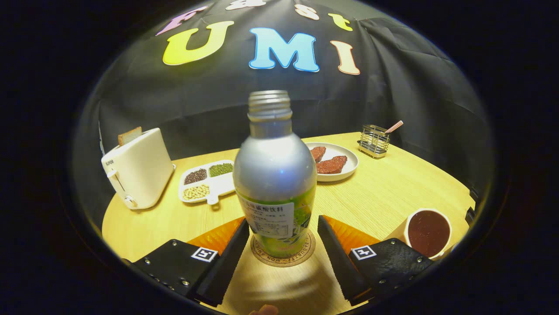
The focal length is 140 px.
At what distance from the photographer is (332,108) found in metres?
0.661

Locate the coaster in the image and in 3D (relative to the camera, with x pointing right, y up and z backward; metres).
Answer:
(305,253), at (0.025, -0.121, -0.134)

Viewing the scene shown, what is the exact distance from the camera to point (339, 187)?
26.9 cm

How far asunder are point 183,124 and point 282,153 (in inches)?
22.32

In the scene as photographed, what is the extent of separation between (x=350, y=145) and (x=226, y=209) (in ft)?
1.628

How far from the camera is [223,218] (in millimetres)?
204

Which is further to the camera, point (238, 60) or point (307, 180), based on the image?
point (238, 60)

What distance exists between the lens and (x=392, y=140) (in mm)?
758

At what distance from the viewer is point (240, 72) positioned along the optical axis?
0.439m

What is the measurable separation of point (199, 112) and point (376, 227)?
0.645 m

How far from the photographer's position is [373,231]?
160 millimetres

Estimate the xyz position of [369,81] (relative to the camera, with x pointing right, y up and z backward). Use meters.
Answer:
(0.546, 0.600, -0.650)

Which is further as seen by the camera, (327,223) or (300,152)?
(327,223)

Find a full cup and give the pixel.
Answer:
(428, 232)

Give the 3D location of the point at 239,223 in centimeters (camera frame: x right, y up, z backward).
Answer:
(-4.3, -6.7, -12.3)

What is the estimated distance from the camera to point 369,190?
0.255 metres

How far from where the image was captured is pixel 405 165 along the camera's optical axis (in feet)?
1.118

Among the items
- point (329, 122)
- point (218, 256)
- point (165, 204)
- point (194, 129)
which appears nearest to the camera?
point (218, 256)

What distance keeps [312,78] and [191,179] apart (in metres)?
0.670
